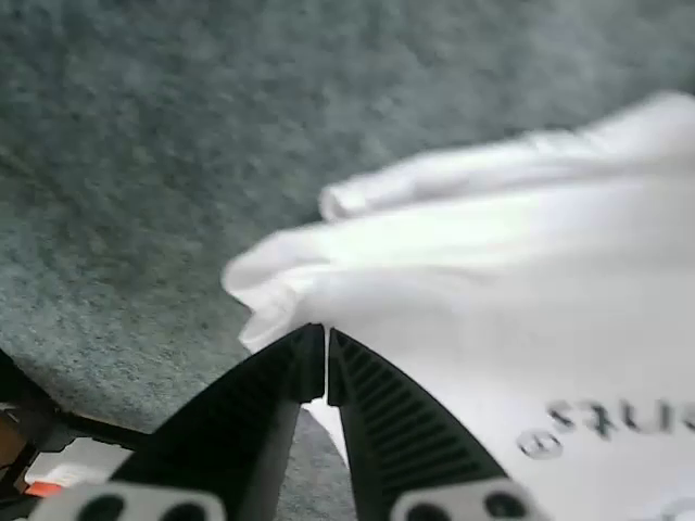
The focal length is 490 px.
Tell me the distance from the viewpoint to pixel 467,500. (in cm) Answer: 7.4 cm
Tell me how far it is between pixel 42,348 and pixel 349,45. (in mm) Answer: 178 mm
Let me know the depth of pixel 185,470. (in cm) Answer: 8.1 cm
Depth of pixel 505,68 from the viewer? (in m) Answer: 0.102 m
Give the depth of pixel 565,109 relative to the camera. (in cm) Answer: 10.6 cm
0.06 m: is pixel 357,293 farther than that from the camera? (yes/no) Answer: yes
